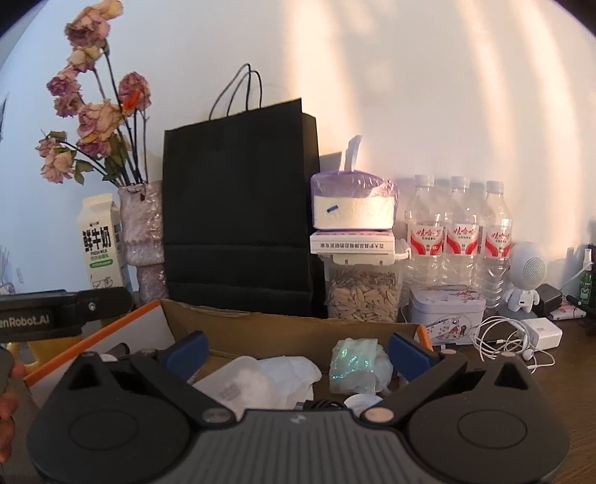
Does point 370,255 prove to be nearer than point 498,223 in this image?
Yes

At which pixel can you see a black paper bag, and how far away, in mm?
(238, 208), 382 mm

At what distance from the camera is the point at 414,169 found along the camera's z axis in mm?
407

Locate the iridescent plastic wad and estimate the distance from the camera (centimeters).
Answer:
(357, 365), 22.5 centimeters

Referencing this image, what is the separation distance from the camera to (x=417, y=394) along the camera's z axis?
0.207 feet

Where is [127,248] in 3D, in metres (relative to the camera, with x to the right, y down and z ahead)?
(-0.315, -0.036, 0.440)

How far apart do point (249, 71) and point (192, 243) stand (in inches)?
12.94

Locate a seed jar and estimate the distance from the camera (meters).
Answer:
(361,294), 0.359 meters

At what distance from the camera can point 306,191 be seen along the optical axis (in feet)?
1.127

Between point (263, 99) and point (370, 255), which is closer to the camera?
point (370, 255)

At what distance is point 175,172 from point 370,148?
0.321 metres

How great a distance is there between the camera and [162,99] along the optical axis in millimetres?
474

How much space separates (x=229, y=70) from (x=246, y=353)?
506 millimetres

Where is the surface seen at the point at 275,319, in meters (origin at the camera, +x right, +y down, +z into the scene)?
(-0.025, 0.055, 0.294)

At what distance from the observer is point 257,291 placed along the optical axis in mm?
406

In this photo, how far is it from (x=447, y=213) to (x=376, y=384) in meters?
0.303

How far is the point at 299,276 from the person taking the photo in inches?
14.93

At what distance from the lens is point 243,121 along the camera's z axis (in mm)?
349

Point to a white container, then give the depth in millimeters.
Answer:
(238, 383), 166 millimeters

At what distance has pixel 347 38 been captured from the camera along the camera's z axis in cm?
36.4

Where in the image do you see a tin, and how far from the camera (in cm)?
(447,316), 32.2 cm

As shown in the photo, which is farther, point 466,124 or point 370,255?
point 466,124

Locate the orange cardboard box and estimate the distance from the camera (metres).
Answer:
(287, 323), 0.292 metres
